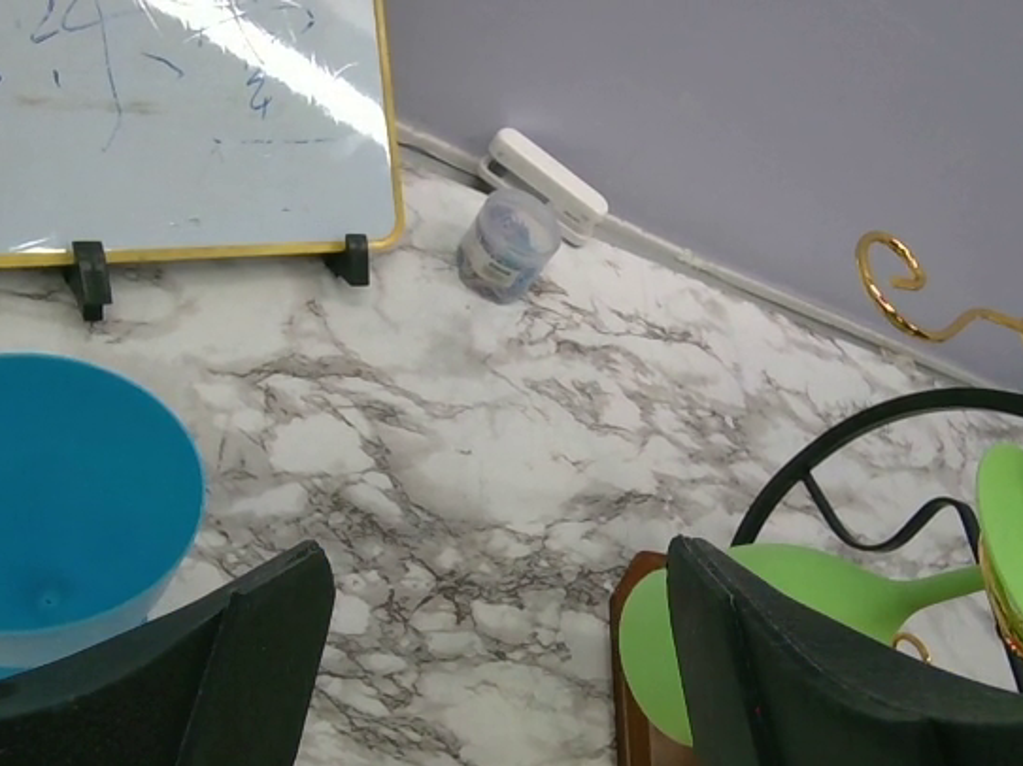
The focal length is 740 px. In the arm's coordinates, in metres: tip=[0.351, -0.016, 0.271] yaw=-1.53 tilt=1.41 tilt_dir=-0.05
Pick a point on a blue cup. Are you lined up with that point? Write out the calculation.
Blue cup: pixel (63, 480)
Going straight down, the gripper lands at: (252, 738)
Offset right in the image ≈ -0.095 m
Offset up in the image ≈ 0.063 m
Image right, in the arm's axes = (cos(yaw), sin(yaw)) = (cos(-1.53), sin(-1.53)) = (0.041, -0.999)
Image up, in the arm's axes = (-sin(yaw), cos(yaw)) = (0.999, 0.041)
Move = offset right × image right + offset up × image up = -0.095 × (0.041, -0.999) + 0.063 × (0.999, 0.041) = (0.059, 0.097) m
Target = tip + move = (0.351, -0.016) + (0.059, 0.097) = (0.410, 0.081) m
Distance to move = √(0.059² + 0.097²) = 0.114 m
Lined up (within 0.02 m)? 0.114 ≥ 0.02, so no
